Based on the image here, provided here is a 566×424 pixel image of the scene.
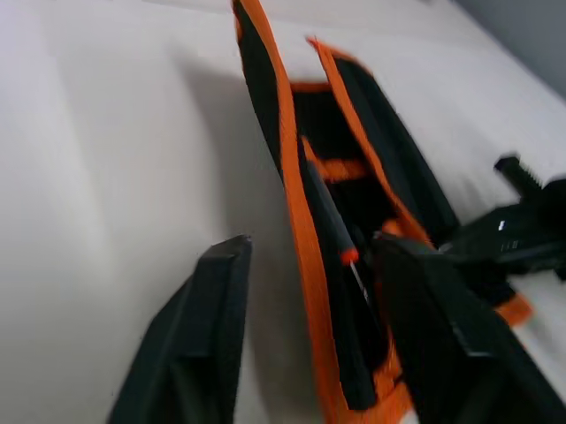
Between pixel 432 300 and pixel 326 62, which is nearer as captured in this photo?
pixel 432 300

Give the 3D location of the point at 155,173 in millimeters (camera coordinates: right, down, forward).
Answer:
(-50, -14, 136)

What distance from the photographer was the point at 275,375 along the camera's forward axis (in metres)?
0.105

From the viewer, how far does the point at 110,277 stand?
10.7cm

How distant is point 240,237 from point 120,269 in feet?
0.139

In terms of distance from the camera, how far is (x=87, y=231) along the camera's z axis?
4.44 inches

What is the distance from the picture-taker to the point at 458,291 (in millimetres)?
67

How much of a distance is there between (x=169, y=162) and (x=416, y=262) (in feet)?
0.348

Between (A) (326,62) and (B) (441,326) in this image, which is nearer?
(B) (441,326)

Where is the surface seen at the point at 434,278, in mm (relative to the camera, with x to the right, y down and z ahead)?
(30, 14, 69)

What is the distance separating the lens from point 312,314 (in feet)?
0.327

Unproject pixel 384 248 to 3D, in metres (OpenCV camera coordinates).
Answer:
(0.027, 0.010, 0.091)

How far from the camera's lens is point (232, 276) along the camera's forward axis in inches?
2.79

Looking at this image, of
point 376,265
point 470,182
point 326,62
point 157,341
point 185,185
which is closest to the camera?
point 157,341

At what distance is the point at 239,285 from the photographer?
7.4cm

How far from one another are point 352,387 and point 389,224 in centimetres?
8.3

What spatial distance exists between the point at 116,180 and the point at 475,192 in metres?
0.228

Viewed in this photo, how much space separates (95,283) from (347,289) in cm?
7.7

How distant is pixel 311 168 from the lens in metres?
0.130

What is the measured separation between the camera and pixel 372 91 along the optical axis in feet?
0.657

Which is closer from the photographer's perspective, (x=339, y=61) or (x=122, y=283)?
(x=122, y=283)

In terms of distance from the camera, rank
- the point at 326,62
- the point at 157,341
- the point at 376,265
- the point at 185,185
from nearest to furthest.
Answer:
the point at 157,341 → the point at 376,265 → the point at 185,185 → the point at 326,62

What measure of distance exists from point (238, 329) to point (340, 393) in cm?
4.2
